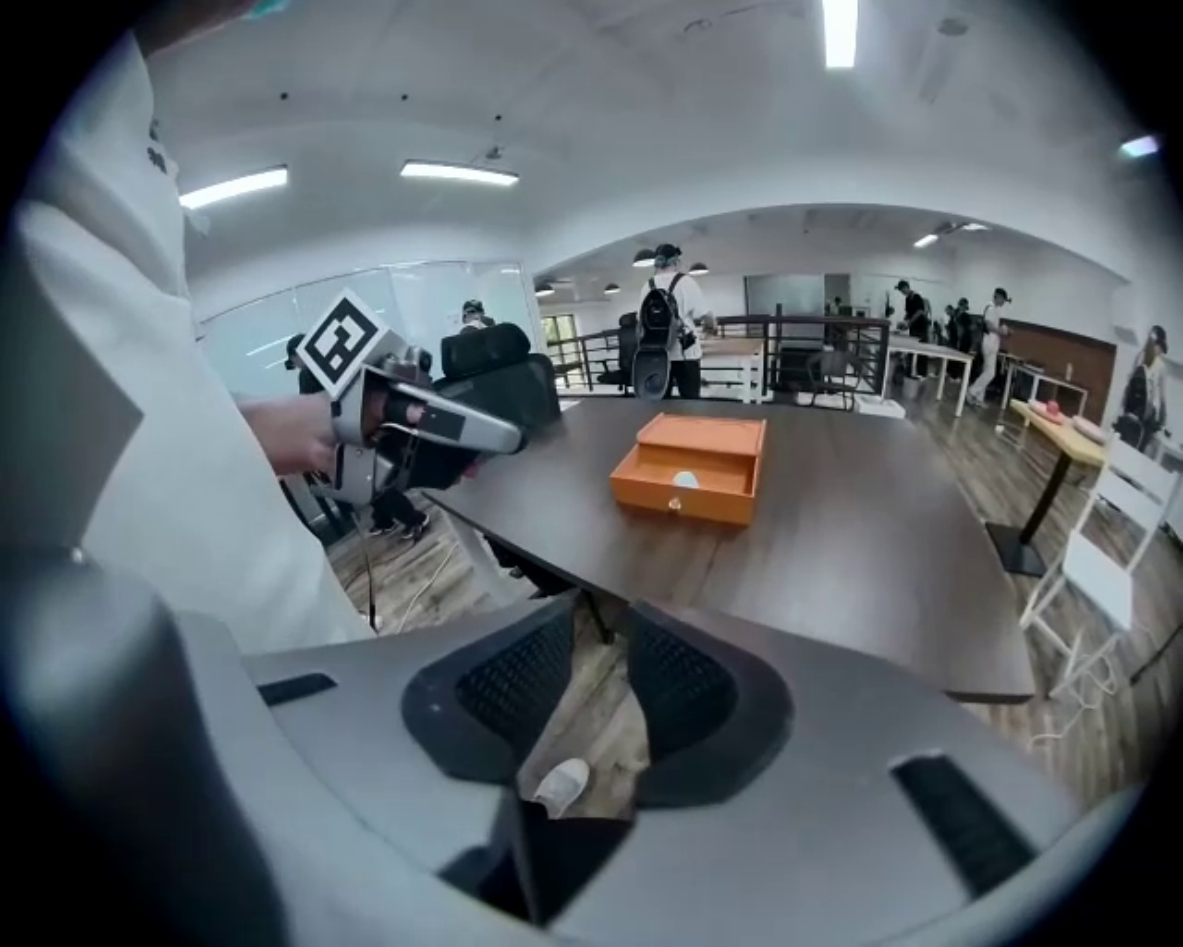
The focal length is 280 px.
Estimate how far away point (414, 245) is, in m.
2.607
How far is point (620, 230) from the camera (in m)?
3.044
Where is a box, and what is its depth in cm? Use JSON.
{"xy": [721, 452], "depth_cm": 49.9}
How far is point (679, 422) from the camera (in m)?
0.634
